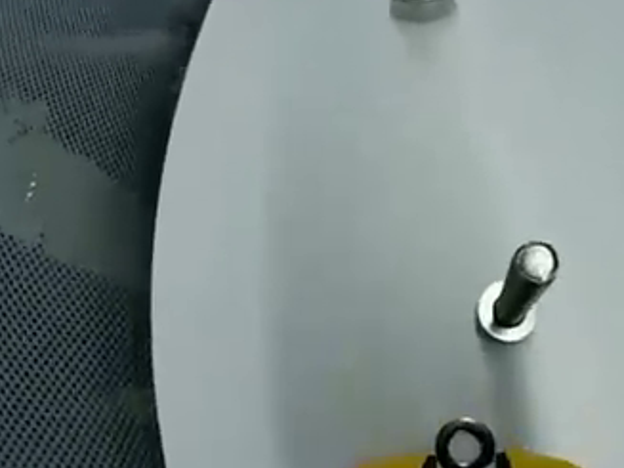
Depth to the point at (403, 323), please.
Options: 0.29 m | 0.14 m
Answer: 0.14 m
Roughly how far is the point at (273, 136) from the point at (342, 239) in the actual scene?
Options: 0.07 m | 0.03 m
Answer: 0.07 m
Give the depth of the point at (342, 239) relative to the camera.
Options: 0.16 m | 0.51 m | 0.28 m | 0.92 m
Answer: 0.16 m
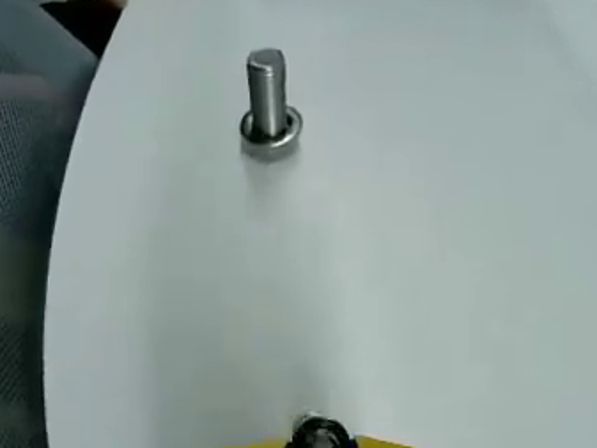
Depth to the point at (31, 59), please.
Options: 0.23 m | 0.36 m
Answer: 0.23 m
Roughly how far is the point at (429, 392) from the point at (147, 378) in the actual scene?
Options: 0.14 m | 0.08 m
Answer: 0.14 m
Give the depth of the point at (57, 48) relative to the camera.
Options: 0.51 m | 0.13 m | 0.26 m
Answer: 0.26 m
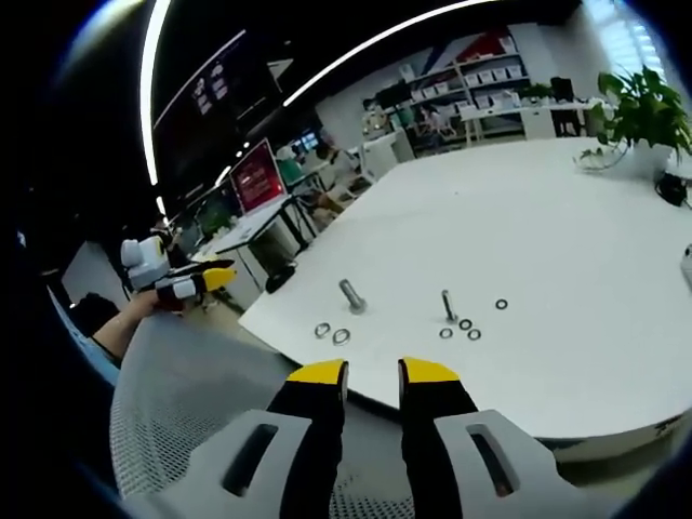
Depth to the point at (360, 403), please.
Options: 0.09 m | 0.05 m | 0.27 m | 0.16 m
Answer: 0.27 m
Roughly how far is the point at (390, 150) from the point at (217, 225) in the actual scene?
Options: 1.99 m | 4.95 m | 3.14 m
Answer: 3.14 m
Give the depth of the point at (317, 72) relative to the camera.
Options: 35.32 m | 17.00 m | 3.93 m | 8.18 m
Answer: 3.93 m
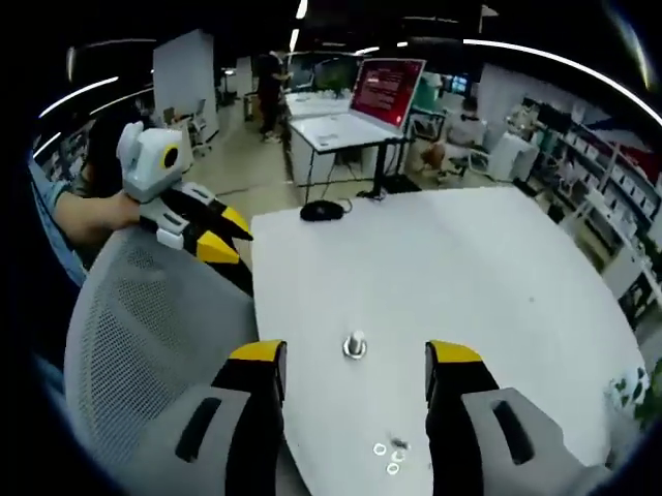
Depth to the point at (354, 211), please.
Options: 0.61 m | 0.29 m | 0.14 m
Answer: 0.61 m
Roughly how far is the point at (319, 104) from the point at (235, 196) in the actual scene?
Options: 2.46 m | 1.45 m
Answer: 1.45 m
Give the depth of the point at (395, 300) relative to the camera.
Options: 0.41 m | 0.05 m | 0.20 m | 0.10 m
Answer: 0.41 m
